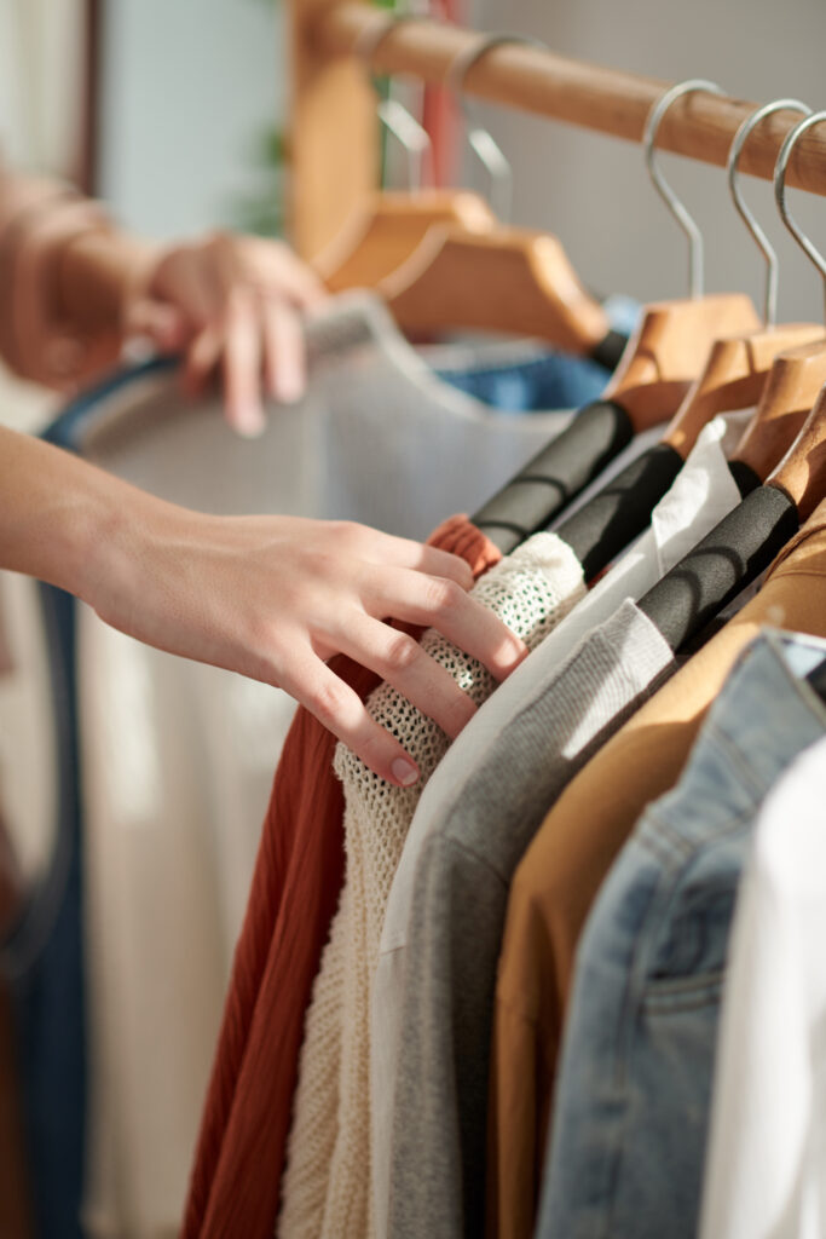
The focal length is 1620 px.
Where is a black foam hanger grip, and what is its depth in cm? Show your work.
Pixel: (630, 506)
Opposite edges: (569, 546), (741, 464)
Size in the image = sqrt((741 - 569)^2 + (546 - 464)^2) = 191 px
Actual size ≈ 8.2 cm
Distance from the camera = focal length * actual size / size in the image = 1620 * 8.2 / 191 = 69.5 cm
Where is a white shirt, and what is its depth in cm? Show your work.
Pixel: (525, 684)
Opposite edges: (376, 1229), (717, 418)
Size in the image = sqrt((717 - 376)^2 + (1229 - 418)^2) = 880 px
Actual size ≈ 34.2 cm
Distance from the camera = focal length * actual size / size in the image = 1620 * 34.2 / 880 = 63.0 cm
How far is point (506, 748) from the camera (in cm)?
58.1
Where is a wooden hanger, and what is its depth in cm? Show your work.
Pixel: (496, 288)
Opposite edges: (390, 275), (602, 307)
Size in the image = sqrt((602 - 390)^2 + (307 - 275)^2) = 214 px
Actual size ≈ 12.8 cm
Distance from the camera = focal length * actual size / size in the image = 1620 * 12.8 / 214 = 96.9 cm
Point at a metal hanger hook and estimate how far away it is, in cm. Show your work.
Pixel: (745, 211)
Opposite edges: (758, 109), (766, 324)
Size in the image = sqrt((766 - 758)^2 + (324 - 109)^2) = 215 px
Actual size ≈ 9.7 cm
Distance from the camera = focal length * actual size / size in the image = 1620 * 9.7 / 215 = 73.1 cm
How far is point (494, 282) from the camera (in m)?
0.96
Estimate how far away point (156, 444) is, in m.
1.03
